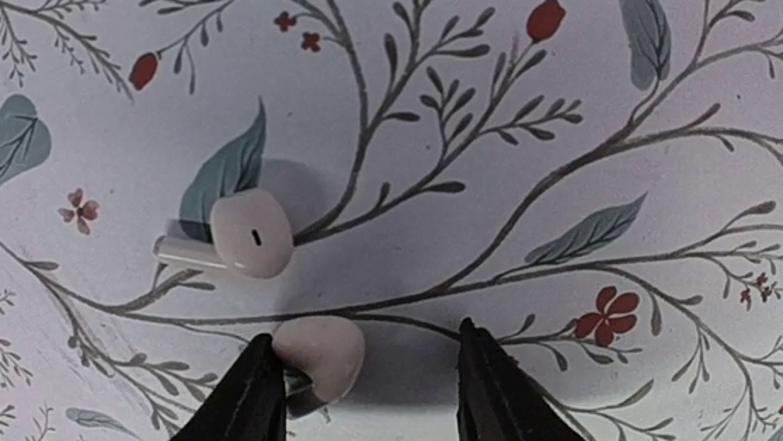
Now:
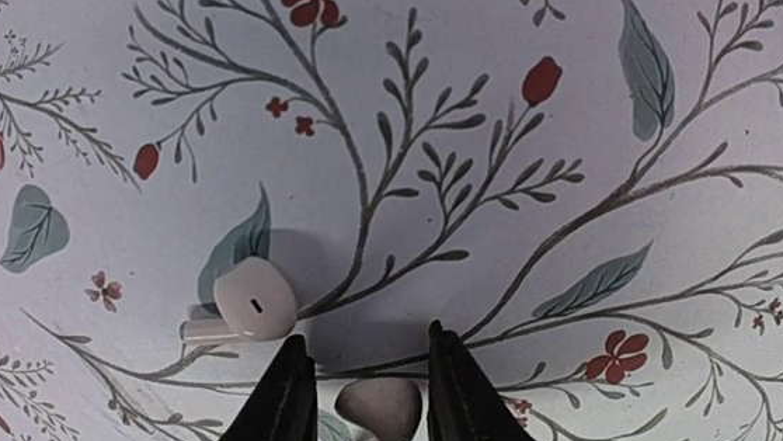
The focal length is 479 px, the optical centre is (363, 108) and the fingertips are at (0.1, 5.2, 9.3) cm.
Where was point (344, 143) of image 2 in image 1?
[349, 62]
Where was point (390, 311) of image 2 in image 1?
[380, 243]
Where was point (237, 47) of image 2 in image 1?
out of view
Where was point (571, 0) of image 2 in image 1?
out of view
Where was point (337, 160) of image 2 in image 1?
[340, 78]
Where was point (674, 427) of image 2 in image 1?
[658, 403]
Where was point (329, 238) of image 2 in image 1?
[324, 159]
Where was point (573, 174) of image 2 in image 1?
[572, 114]
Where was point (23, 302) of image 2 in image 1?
out of view
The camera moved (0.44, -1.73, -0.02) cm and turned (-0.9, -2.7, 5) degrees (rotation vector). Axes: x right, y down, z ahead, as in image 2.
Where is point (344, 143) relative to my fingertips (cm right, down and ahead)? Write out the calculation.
Same point in image 1: (349, 62)
Lens distortion: small
Without the rotation = (349, 62) rotated by (0.9, 2.7, -5) degrees = (367, 55)
Parallax in y = 55 − 143 = -88 px
Pixels from centre = 55 − 108 = -53 px
Depth = (focal length × move down − pixels from centre × move ahead) ÷ parallax = (479 × (-1.73) − (-53) × (-0.02)) ÷ (-88) = (-828.67 − 1.06) ÷ (-88) = -829.73 ÷ (-88) = 9.4 cm
Right of the camera = (x − centre x) × depth ÷ focal length = (344 − 363) × 9.4 ÷ 479 = -0.4 cm
Down from the camera = (y − centre y) × depth ÷ focal length = (143 − 108) × 9.4 ÷ 479 = 0.7 cm
Offset = (right, down, depth) − fingertips = (-0.4, 0.7, 9.4) − (0.1, 5.2, 9.3) = (-0.5, -4.5, 0.1) cm
Would the fingertips close on that exact spot? no
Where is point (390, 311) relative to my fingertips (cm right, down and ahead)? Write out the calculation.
Same point in image 1: (380, 243)
Lens distortion: too large to triangulate
Estimated depth ≈ 9.4 cm
Right of the camera ≈ 0.6 cm
Down from the camera ≈ 4.3 cm
Offset = (right, down, depth) − fingertips = (0.6, 4.3, 9.4) − (0.1, 5.2, 9.3) = (0.5, -0.9, 0.1) cm
Would the fingertips close on that exact spot? maybe
